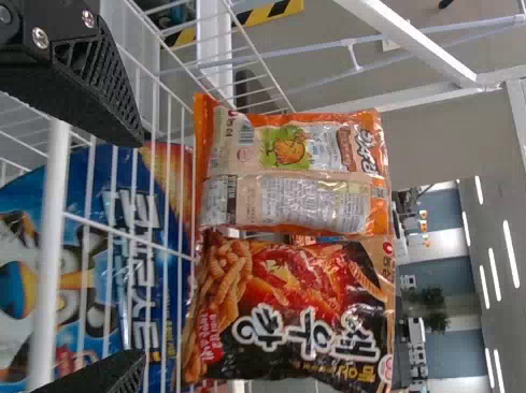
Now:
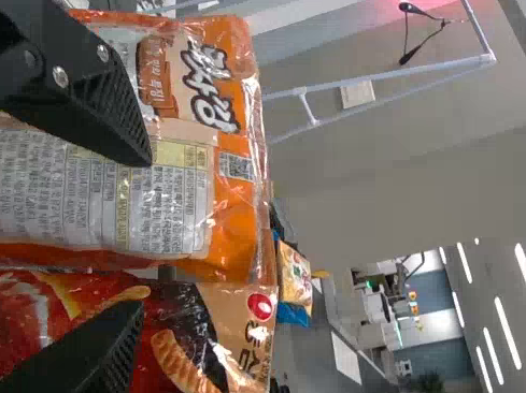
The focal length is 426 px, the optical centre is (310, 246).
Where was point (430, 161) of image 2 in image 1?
[458, 108]
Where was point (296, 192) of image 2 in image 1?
hidden
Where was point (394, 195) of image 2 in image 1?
[421, 136]
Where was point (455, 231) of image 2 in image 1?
[472, 168]
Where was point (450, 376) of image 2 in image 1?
[451, 291]
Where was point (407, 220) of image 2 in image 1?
[430, 157]
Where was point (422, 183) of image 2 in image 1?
[448, 126]
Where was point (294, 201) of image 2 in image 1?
hidden
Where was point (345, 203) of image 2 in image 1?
hidden
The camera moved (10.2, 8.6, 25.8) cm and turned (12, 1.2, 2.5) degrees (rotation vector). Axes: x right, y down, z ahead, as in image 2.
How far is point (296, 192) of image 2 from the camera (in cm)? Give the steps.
Match in image 1: hidden, so can't triangulate
Depth ≈ 154.3 cm
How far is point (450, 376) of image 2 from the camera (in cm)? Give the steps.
Match in image 1: (451, 291)
Lens distortion: small
Without the rotation = (451, 291) rotated by (-12, -1.2, -2.5) degrees = (451, 378)
Parallax in y = 378 - 376 = 2 px, too small to triangulate
Depth ≈ 973.0 cm
